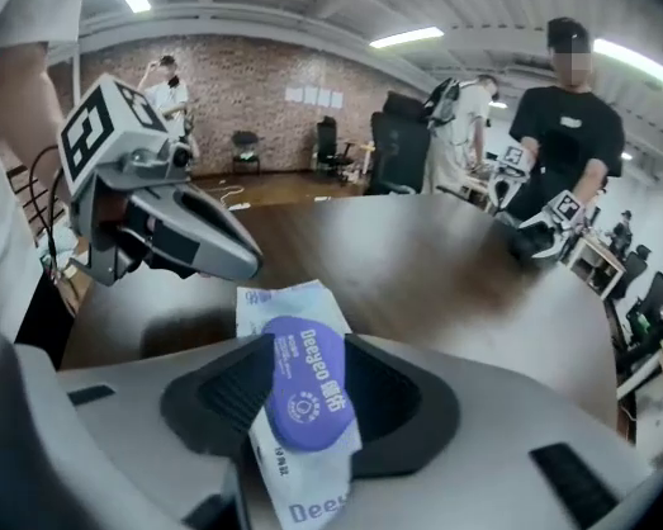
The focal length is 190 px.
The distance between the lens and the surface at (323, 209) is 1.5 feet.
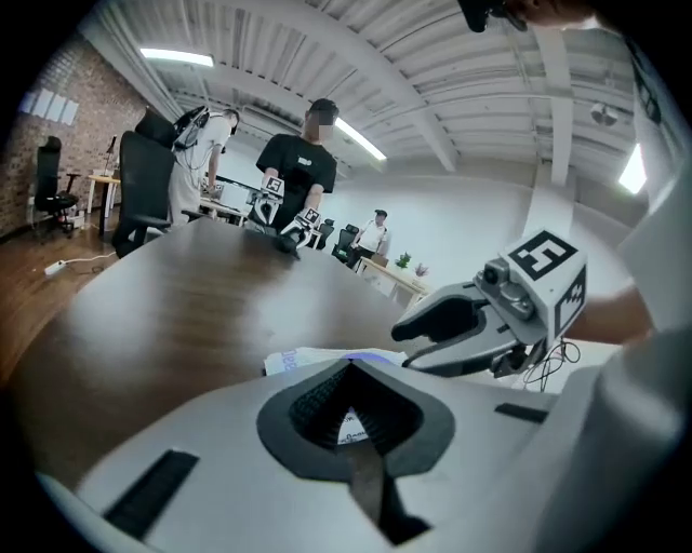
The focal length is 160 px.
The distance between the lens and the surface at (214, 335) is 0.5 feet.
